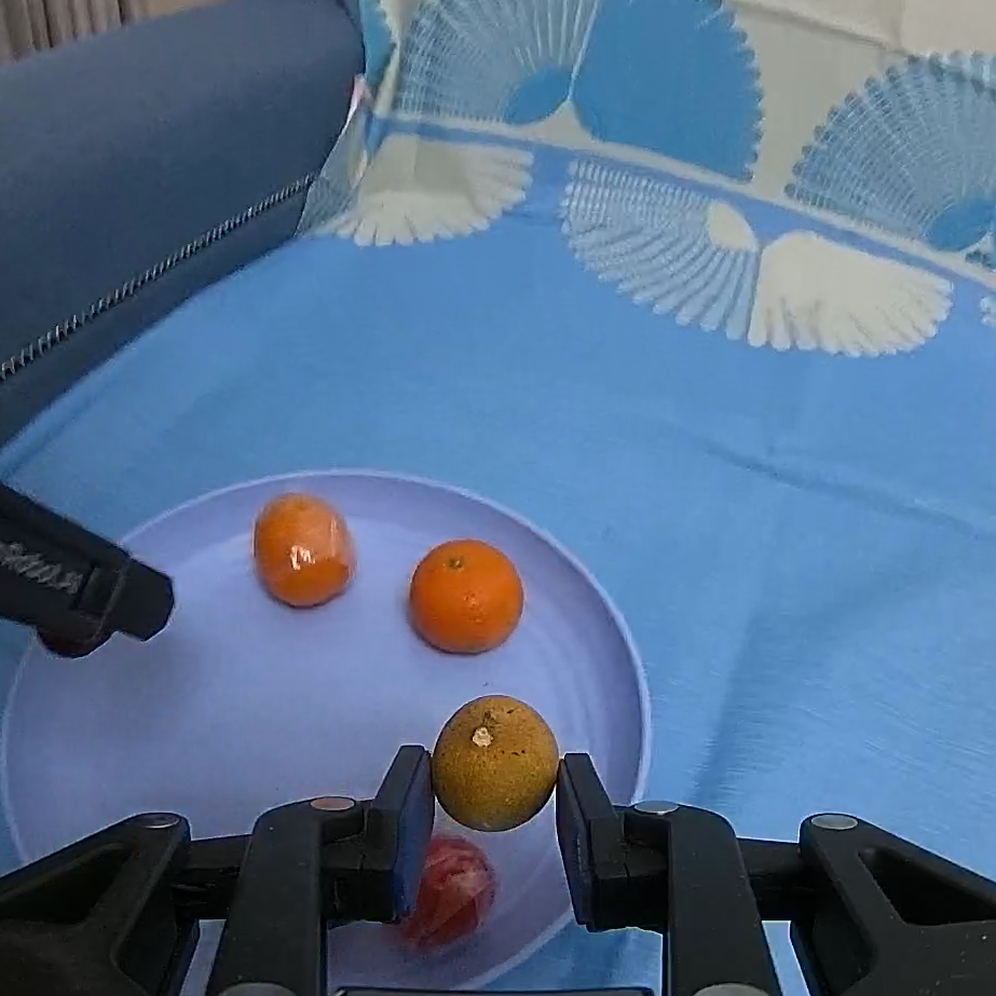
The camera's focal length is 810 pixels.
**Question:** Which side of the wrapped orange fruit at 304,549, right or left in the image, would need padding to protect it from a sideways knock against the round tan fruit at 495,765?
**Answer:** right

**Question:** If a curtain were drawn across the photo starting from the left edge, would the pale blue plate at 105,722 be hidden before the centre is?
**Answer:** yes

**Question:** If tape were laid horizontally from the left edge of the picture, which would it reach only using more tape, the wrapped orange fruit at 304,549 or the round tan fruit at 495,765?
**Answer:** the round tan fruit

